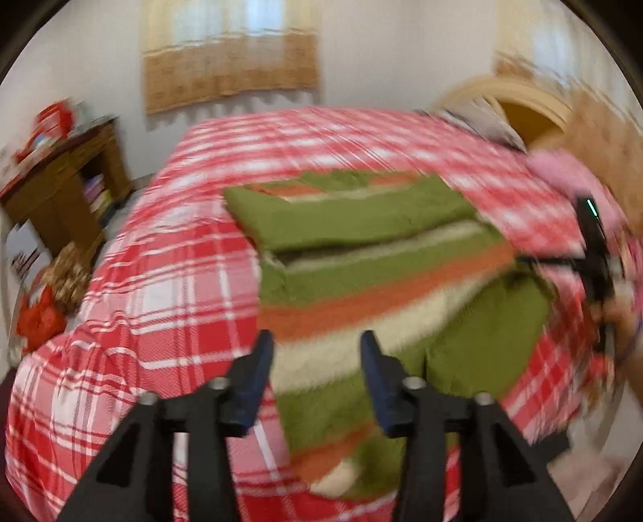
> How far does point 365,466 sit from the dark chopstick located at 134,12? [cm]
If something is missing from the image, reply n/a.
n/a
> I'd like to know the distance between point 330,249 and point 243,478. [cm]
Around 24.0 cm.
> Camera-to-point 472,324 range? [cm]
Around 20.9 cm.
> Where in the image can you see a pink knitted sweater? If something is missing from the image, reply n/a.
n/a
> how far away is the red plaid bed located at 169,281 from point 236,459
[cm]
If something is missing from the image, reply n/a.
Around 19.3 cm.
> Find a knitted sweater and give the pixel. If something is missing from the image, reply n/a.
362,281
